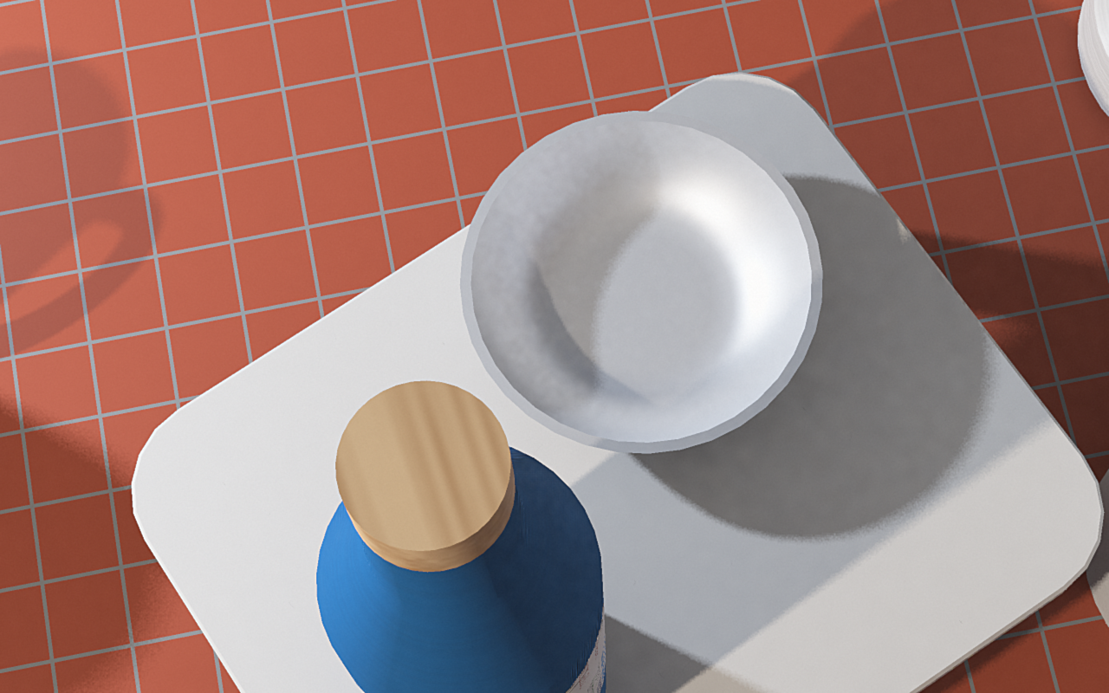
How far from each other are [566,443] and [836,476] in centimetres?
7.4

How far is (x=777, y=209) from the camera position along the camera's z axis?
0.631m

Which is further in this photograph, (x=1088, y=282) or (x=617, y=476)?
(x=1088, y=282)

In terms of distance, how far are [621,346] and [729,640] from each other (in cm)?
8.6

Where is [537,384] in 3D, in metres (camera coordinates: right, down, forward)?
(-0.005, 0.010, 0.624)

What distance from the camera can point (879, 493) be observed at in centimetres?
62.5

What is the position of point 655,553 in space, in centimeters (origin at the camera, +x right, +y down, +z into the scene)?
(2.7, 5.6, 62.2)

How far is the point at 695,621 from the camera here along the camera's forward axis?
0.616 m

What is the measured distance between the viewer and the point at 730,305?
63.8 centimetres

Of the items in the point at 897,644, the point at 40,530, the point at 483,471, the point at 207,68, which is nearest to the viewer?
the point at 483,471

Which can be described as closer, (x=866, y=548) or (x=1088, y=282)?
(x=866, y=548)

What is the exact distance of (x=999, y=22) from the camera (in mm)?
761

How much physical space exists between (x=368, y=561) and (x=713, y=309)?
0.744 ft

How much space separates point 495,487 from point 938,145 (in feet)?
1.289

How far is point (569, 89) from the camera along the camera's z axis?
29.85 inches

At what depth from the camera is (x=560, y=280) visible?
0.642 meters

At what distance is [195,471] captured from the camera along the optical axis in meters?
0.632

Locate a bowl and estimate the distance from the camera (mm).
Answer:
(641, 281), 641 mm
